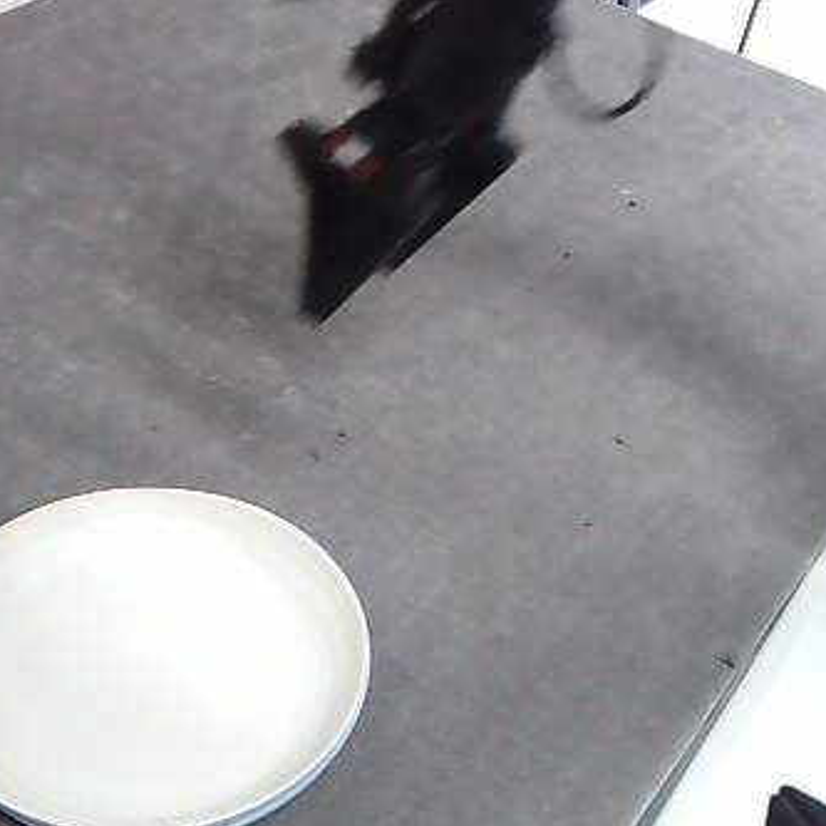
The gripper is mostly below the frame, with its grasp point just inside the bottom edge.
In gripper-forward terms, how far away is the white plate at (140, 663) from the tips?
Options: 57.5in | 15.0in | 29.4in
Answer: 15.0in
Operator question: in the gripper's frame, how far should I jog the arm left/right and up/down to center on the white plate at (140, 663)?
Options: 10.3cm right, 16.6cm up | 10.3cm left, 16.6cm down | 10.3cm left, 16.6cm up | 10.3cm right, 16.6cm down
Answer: 10.3cm left, 16.6cm down
